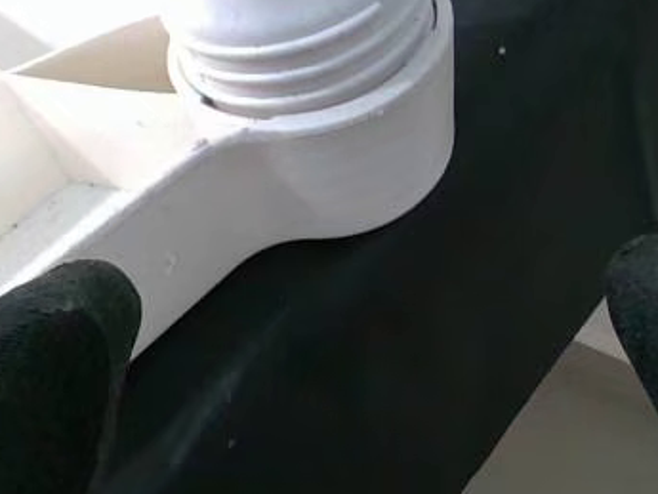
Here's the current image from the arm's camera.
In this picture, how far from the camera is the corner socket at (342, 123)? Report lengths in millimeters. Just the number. 150
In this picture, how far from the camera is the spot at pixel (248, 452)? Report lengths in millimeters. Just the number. 169
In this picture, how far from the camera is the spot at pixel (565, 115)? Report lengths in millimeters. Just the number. 225
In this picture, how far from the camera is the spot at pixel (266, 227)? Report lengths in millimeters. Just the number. 171
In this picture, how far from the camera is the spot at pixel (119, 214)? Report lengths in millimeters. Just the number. 140
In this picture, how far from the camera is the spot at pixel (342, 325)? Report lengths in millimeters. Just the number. 178
